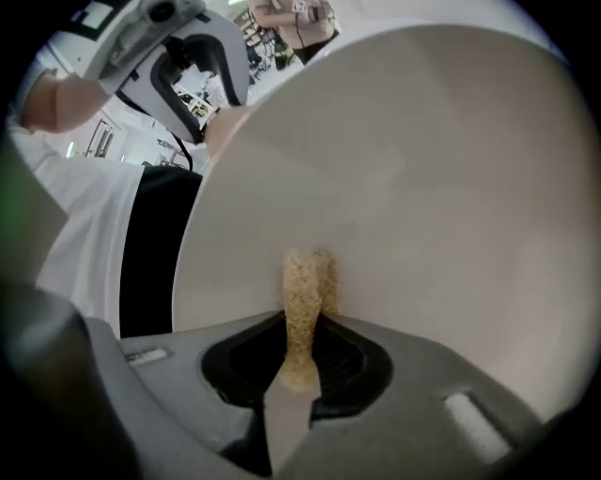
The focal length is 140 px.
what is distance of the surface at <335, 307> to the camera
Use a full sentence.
Seen from the camera, the surface at <335, 307> lies at a depth of 11.0 centimeters.
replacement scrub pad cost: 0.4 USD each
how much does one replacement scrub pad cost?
One replacement scrub pad costs 0.4 USD.
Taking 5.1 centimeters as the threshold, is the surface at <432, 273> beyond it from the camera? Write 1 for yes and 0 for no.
1
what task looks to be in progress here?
It looks like a gripper is being used to wipe or scrub a large pale round dish with a rough tan piece.
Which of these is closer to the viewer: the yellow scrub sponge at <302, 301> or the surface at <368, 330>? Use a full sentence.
Looking at the yellow scrub sponge at <302, 301> and the surface at <368, 330>, the camera sits closer to the surface at <368, 330>.
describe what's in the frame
A gripper holds a rough yellowish-tan piece against a big pale round dish, with a person in a white top at the left and a cluttered room behind.
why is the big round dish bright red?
It isn't red, the dish is a pale off-white or light grey.
